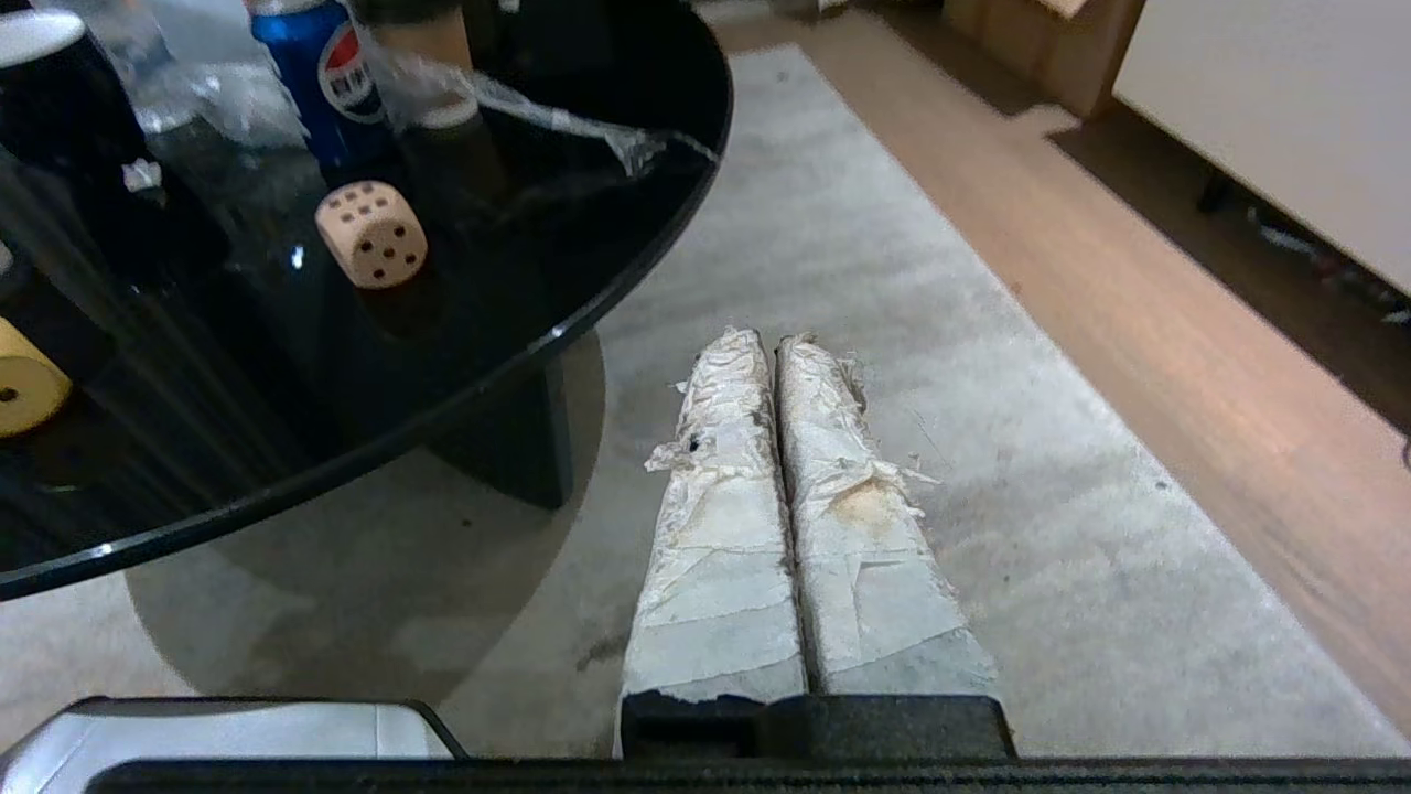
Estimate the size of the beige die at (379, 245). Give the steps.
True size: about 6.9 cm
Edges: (344, 185), (402, 283)
Size in pixels = sqrt((402 - 344)^2 + (283 - 185)^2) = 114 px
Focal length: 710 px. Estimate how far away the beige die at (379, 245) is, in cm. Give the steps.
Distance from the camera = focal length * true size / size in pixels = 710 * 6.9 / 114 = 43.0 cm
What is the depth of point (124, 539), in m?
0.343
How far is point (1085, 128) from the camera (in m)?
1.369
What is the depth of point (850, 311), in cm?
106.1
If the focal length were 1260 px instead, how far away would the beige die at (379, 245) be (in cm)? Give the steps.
Distance from the camera = focal length * true size / size in pixels = 1260 * 6.9 / 114 = 76.3 cm
